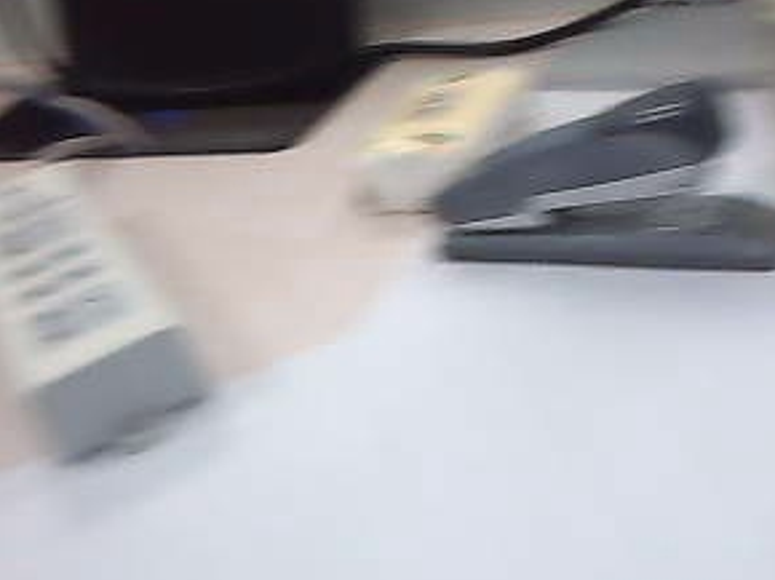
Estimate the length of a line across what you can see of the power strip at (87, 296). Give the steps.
True size ≈ 5.7 cm
Opposite edges: (0, 355), (135, 265)
Size in pixels = √((135 − 0)² + (355 − 265)²) = 162 px
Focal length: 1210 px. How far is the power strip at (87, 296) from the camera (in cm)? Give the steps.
Depth = focal length × true size / size in pixels = 1210 × 5.7 / 162 = 42.6 cm
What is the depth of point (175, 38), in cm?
71.6
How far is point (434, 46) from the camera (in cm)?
65.1
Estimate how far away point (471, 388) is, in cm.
38.4
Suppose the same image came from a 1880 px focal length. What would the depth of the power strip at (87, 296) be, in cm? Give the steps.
Depth = focal length × true size / size in pixels = 1880 × 5.7 / 162 = 66.1 cm
